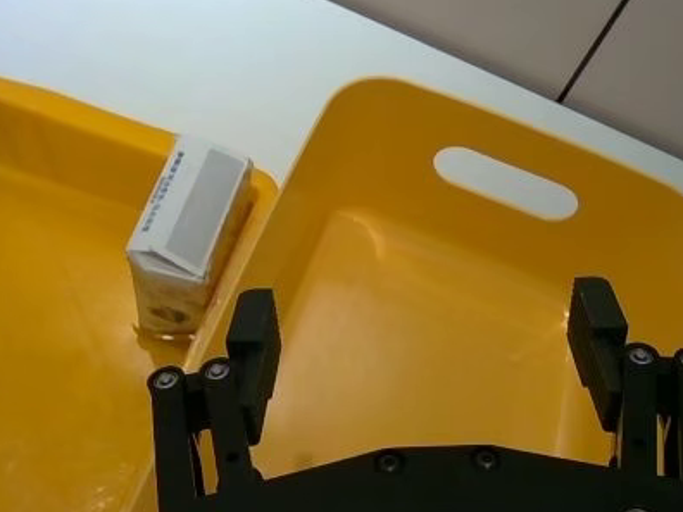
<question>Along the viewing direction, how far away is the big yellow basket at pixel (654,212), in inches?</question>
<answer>12.2</answer>
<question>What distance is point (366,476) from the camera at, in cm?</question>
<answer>12.0</answer>
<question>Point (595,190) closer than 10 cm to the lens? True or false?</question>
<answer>False.</answer>
